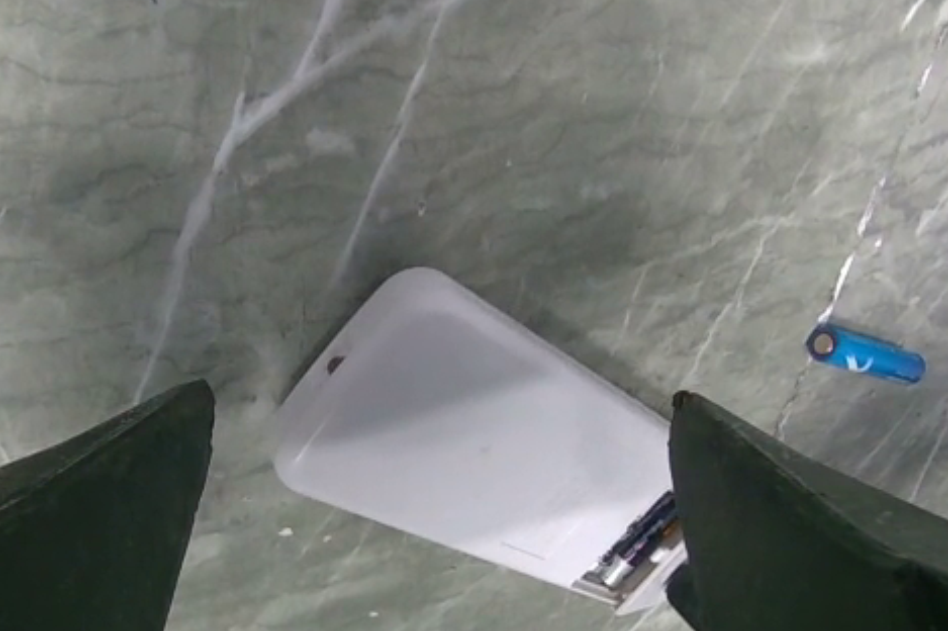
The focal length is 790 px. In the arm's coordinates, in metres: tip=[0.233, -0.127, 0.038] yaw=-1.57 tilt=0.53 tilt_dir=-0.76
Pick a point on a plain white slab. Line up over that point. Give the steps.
Plain white slab: at (453, 429)
Going straight down, the gripper lands at: (419, 373)
Error right in the image ≈ 0.008 m
Error up in the image ≈ -0.017 m
Image right, in the arm's axes = (cos(yaw), sin(yaw)) = (cos(-1.57), sin(-1.57)) = (0.001, -1.000)
Image up, in the arm's axes = (-sin(yaw), cos(yaw)) = (1.000, 0.001)
Move = error right × image right + error up × image up = 0.008 × (0.001, -1.000) + (-0.017) × (1.000, 0.001) = (-0.017, -0.008) m
Target = tip + move = (0.233, -0.127) + (-0.017, -0.008) = (0.216, -0.135) m
Length of the move = √((-0.017)² + (-0.008)²) = 0.019 m
Lined up to begin with (within 0.02 m)? 0.019 < 0.02, so yes
